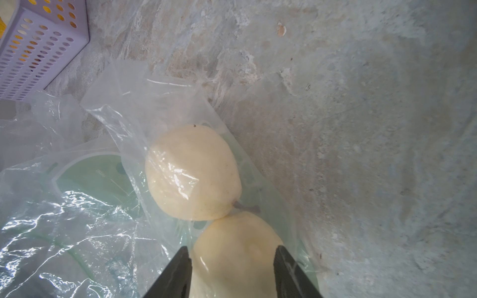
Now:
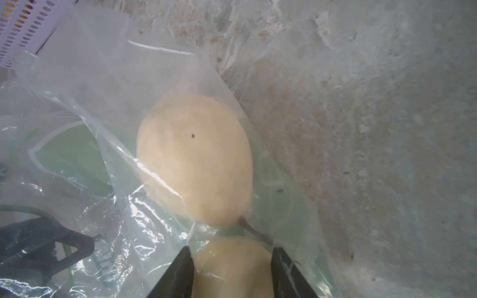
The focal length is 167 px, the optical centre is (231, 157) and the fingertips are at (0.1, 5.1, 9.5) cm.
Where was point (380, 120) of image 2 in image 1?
[332, 149]
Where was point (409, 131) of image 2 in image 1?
[351, 157]
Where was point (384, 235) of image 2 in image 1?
[342, 237]
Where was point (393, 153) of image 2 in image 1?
[343, 174]
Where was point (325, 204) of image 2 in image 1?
[298, 215]
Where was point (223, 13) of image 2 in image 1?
[211, 64]
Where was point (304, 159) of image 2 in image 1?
[280, 179]
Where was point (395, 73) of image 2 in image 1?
[339, 115]
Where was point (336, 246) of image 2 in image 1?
[309, 249]
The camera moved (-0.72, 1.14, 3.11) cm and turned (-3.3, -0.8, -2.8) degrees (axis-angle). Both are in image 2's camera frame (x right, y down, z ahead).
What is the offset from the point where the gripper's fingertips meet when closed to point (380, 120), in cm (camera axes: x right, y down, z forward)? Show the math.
Same point in image 1: (332, 149)
Lens distortion: small
Corrected for the turn = (332, 149) rotated by (3.3, 0.8, 2.8) degrees = (336, 144)
Disparity in x = 336 - 380 = -44 px
Pixels from centre = 336 - 231 = 105 px
Depth = (focal length * move right - pixels from centre * move ahead) / disparity = (167 * (-0.72) - 105 * 3.11) / (-44) = (-120.24 - 326.55) / (-44) = -446.79 / (-44) = 10.2 cm
Right of the camera: about 9.2 cm
Down from the camera: about -2.1 cm
Offset = (right, down, depth) - fingertips = (9.2, -2.1, 10.2) - (0.1, 5.1, 9.5) = (9.1, -7.2, 0.7) cm
Is that point where the fingertips would close? no
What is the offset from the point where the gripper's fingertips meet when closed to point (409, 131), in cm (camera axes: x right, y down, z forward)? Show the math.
Same point in image 1: (351, 157)
Lens distortion: small
Corrected for the turn = (351, 157) rotated by (3.3, 0.8, 2.8) degrees = (355, 153)
Disparity in x = 355 - 409 = -54 px
Pixels from centre = 355 - 231 = 124 px
Depth = (focal length * move right - pixels from centre * move ahead) / disparity = (167 * (-0.72) - 124 * 3.11) / (-54) = (-120.24 - 385.64) / (-54) = -505.88 / (-54) = 9.4 cm
Right of the camera = (x - centre x) * depth / focal length = (409 - 231) * 9.4 / 167 = 10.0 cm
Down from the camera = (y - centre y) * depth / focal length = (131 - 157) * 9.4 / 167 = -1.5 cm
Offset = (right, down, depth) - fingertips = (10.0, -1.5, 9.4) - (0.1, 5.1, 9.5) = (9.9, -6.6, -0.1) cm
Is that point where the fingertips would close? no
